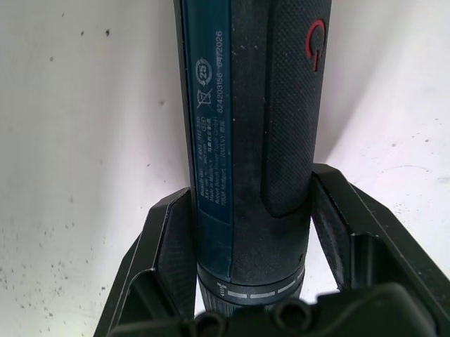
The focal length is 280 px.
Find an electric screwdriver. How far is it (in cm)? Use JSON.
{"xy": [254, 53], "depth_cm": 6.1}
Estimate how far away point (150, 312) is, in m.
0.07
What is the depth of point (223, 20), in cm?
6.0
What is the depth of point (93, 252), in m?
0.13
